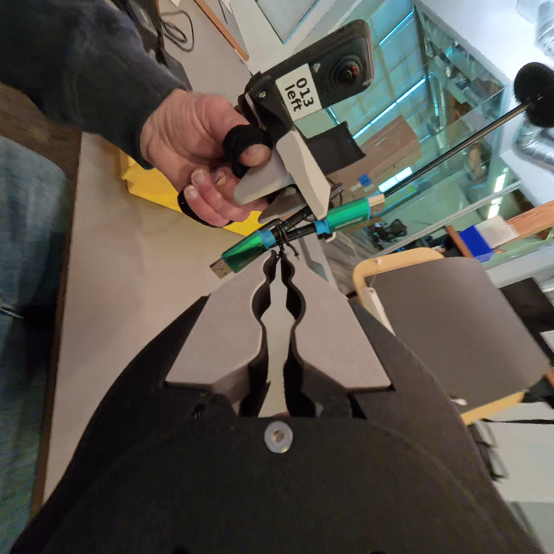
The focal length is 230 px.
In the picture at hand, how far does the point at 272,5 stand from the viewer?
12.068 ft

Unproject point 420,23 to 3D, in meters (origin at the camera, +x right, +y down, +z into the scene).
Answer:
(2.422, -4.285, 3.929)

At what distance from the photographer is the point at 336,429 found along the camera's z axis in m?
0.051

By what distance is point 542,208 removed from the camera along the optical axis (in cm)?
206.1

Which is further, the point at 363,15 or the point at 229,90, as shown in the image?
the point at 363,15

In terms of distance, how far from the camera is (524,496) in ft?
9.937

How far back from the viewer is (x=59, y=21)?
172 millimetres

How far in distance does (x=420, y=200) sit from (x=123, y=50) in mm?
5799

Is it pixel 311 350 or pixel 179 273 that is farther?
pixel 179 273

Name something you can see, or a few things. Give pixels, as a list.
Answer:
- black tie (281, 244)

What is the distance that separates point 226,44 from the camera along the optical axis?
1293 mm

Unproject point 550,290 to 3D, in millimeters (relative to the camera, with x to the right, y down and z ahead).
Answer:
(3719, 190, 3162)

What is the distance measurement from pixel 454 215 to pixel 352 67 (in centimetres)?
441.3

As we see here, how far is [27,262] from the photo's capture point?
0.248m

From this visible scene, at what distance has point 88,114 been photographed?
0.666 ft

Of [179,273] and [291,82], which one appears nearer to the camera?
[291,82]

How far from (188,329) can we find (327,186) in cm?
11.5

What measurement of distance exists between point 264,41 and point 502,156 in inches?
164.29
